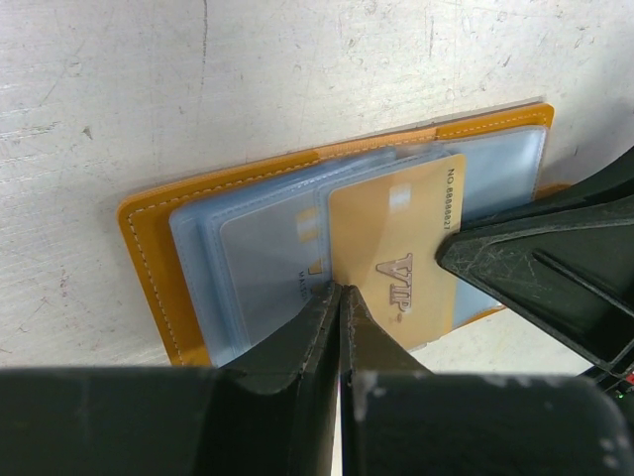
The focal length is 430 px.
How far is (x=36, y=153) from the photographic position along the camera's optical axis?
10.4cm

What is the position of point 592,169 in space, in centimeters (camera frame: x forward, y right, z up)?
(20.2, 13.8, 3.4)

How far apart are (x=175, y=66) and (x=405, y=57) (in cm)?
6.7

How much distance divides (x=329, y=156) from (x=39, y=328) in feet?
0.315

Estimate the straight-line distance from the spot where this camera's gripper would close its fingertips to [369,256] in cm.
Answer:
1.6

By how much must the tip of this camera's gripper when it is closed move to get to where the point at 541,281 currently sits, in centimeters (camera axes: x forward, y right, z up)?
(0.9, 7.9, 0.2)

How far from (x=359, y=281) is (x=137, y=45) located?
98mm

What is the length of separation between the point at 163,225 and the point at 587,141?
186 millimetres

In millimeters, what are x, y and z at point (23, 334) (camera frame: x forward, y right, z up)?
(124, -80, -27)

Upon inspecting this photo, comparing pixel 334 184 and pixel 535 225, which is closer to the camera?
pixel 334 184

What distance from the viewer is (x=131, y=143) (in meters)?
0.111

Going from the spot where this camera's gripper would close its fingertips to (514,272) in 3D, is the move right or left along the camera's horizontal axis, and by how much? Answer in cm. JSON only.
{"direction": "right", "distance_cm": 6.8}

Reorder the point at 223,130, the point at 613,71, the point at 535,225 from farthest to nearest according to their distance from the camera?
the point at 613,71, the point at 535,225, the point at 223,130

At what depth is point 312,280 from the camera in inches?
5.70

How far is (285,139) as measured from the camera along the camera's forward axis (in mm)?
127

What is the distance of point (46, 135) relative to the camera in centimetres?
10.3

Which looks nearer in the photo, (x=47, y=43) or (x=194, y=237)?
(x=47, y=43)

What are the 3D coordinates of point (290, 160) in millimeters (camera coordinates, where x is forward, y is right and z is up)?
(129, -7, 23)

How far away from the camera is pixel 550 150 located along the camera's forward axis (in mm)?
181

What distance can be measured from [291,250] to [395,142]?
0.050m

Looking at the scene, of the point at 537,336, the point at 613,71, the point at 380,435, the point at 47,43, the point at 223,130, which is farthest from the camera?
the point at 537,336

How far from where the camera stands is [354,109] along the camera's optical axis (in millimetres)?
132

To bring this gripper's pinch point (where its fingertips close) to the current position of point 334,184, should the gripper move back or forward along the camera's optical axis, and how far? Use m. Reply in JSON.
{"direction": "back", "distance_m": 0.018}

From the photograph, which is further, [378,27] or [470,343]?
[470,343]

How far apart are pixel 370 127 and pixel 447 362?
15.4 cm

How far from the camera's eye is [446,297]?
0.182 meters

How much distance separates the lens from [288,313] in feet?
0.485
